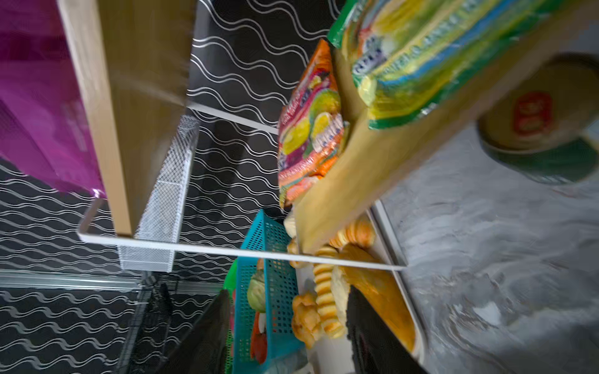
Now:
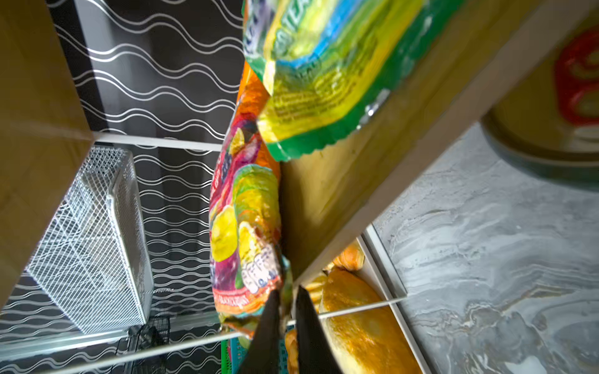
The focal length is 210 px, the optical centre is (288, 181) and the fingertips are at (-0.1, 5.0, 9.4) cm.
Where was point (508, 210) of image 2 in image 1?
[491, 204]
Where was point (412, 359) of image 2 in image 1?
[405, 309]
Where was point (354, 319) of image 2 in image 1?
[363, 277]
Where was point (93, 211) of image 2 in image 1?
[175, 160]
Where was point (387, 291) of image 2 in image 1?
[391, 262]
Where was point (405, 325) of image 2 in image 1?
[403, 287]
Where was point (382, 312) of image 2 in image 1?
[386, 274]
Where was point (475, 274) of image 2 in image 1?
[461, 248]
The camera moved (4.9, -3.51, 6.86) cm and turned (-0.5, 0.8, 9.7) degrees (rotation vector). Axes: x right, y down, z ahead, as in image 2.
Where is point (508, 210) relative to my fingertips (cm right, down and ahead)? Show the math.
Same point in image 1: (491, 204)
Lens distortion: small
With the camera's turn undone = (491, 204) rotated by (0.5, -0.8, -9.7) degrees = (486, 168)
Parallax in y = 168 - 210 = -42 px
Pixels from centre = 168 - 181 = -13 px
Depth = (focal length * move down - pixels from centre * move ahead) / parallax = (210 * (-3.51) - (-13) * 6.86) / (-42) = (-737.1 - (-89.18)) / (-42) = -647.92 / (-42) = 15.4 cm
Right of the camera = (x - centre x) * depth / focal length = (508 - 288) * 15.4 / 210 = 16.1 cm
Down from the camera = (y - centre y) * depth / focal length = (210 - 181) * 15.4 / 210 = 2.1 cm
Offset = (right, down, depth) - fingertips = (16.1, 2.1, 15.4) - (-0.1, 5.0, 9.4) = (16.2, -2.9, 6.0) cm
Is that point where the fingertips would close? no
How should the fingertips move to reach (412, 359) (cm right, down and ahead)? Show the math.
Same point in image 1: (405, 309)
Lens distortion: small
With the camera's turn undone = (405, 309) rotated by (0.5, -0.8, -9.7) degrees = (420, 285)
Parallax in y = 285 - 359 = -74 px
Pixels from centre = 285 - 181 = 104 px
Depth = (focal length * move down - pixels from centre * move ahead) / parallax = (210 * (-3.51) - 104 * 6.86) / (-74) = (-737.1 - 713.44) / (-74) = -1450.54 / (-74) = 19.6 cm
Right of the camera ~ 11.6 cm
Down from the camera ~ 15.6 cm
Offset = (right, down, depth) - fingertips = (11.6, 15.6, 19.6) - (-0.1, 5.0, 9.4) = (11.7, 10.6, 10.2) cm
Is that point where the fingertips would close? no
